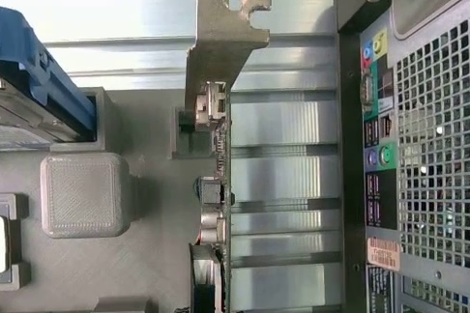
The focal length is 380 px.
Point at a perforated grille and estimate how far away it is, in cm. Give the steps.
Location: (449, 81)
Endpoints: (448, 32), (448, 262)
Apparent span = 262 - 32 = 230 px
True span ≈ 10.9 cm
Depth = focal length · true span / apparent span = 380 · 10.9 / 230 = 18.0 cm
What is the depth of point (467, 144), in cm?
16.7
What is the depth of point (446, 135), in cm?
18.1
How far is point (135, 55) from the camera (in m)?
0.270
